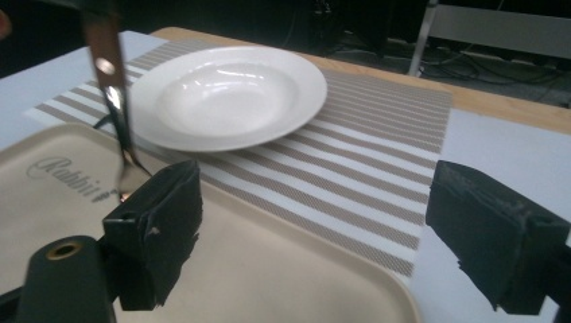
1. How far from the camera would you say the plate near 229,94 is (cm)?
In this image, the depth of the plate near 229,94 is roughly 35cm.
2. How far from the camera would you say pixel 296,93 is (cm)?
In this image, the depth of pixel 296,93 is roughly 32cm.
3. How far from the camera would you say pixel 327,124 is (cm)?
In this image, the depth of pixel 327,124 is roughly 32cm.
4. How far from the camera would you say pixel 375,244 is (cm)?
In this image, the depth of pixel 375,244 is roughly 21cm.
